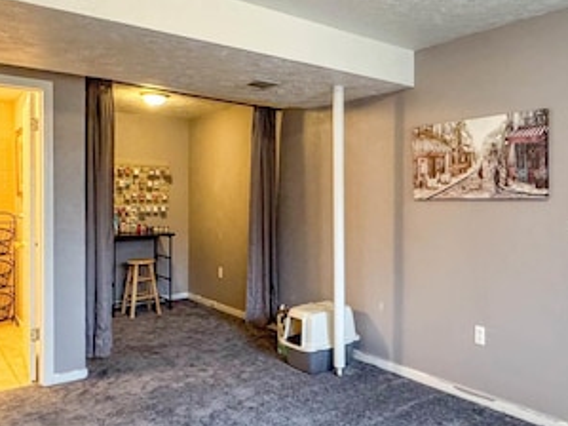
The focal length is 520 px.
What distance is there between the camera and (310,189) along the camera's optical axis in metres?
4.88

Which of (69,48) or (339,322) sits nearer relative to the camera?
(69,48)

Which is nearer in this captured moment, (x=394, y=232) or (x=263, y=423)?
(x=263, y=423)

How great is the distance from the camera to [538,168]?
9.14 feet

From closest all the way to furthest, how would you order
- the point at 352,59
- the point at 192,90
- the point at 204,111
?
the point at 352,59 < the point at 192,90 < the point at 204,111

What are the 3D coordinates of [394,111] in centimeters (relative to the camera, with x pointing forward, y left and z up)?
(383, -85, 75)

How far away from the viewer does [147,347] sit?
188 inches

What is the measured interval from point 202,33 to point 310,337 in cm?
226

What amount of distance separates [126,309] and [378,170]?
12.2 ft

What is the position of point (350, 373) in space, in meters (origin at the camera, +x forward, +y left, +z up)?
(3.83, -0.53, -1.23)

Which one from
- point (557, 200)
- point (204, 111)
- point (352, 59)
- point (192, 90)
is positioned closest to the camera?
point (557, 200)

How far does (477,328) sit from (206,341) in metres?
2.67

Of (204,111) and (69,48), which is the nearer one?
(69,48)

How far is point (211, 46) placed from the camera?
9.43 feet

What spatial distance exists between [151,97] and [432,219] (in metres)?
3.53

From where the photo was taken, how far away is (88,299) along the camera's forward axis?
4.32 metres

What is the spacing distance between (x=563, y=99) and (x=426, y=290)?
156 cm

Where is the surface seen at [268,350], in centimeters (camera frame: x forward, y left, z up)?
(453, 10, -122)

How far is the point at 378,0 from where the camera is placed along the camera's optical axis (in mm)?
2766

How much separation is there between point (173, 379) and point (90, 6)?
2.52 meters

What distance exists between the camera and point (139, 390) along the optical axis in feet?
12.0

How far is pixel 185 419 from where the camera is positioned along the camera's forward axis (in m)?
3.14

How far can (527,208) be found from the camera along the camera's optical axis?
2865 millimetres
